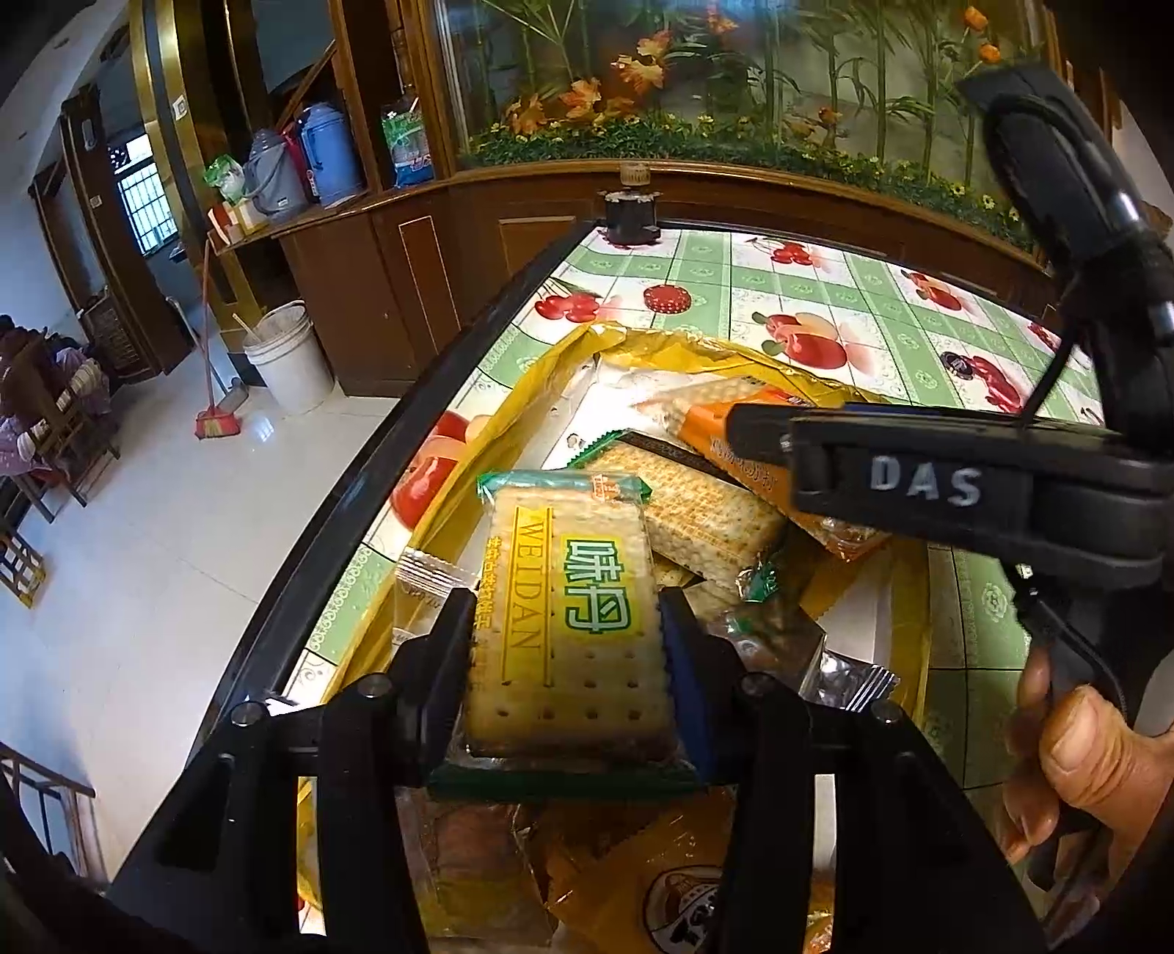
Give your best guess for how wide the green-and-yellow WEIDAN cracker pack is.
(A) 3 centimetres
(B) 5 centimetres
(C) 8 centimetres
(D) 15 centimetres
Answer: B
